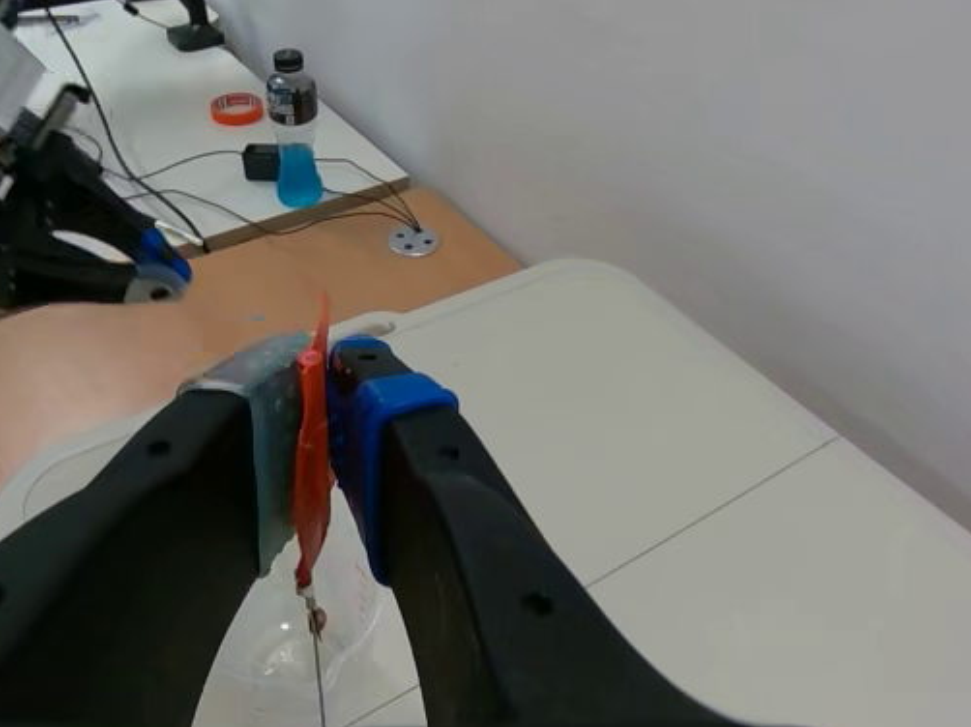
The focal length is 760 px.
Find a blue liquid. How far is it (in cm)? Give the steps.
Position in the image: (300, 188)
Edges: (299, 145), (299, 205)
Span in the image = 205 - 145 = 60 px
Real span: about 9.0 cm
Distance = focal length * real span / span in the image = 760 * 9.0 / 60 = 114.0 cm
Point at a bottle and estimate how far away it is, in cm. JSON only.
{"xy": [293, 89], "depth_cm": 101.2}
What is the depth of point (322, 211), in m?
1.142
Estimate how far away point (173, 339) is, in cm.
93.3
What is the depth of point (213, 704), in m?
0.410
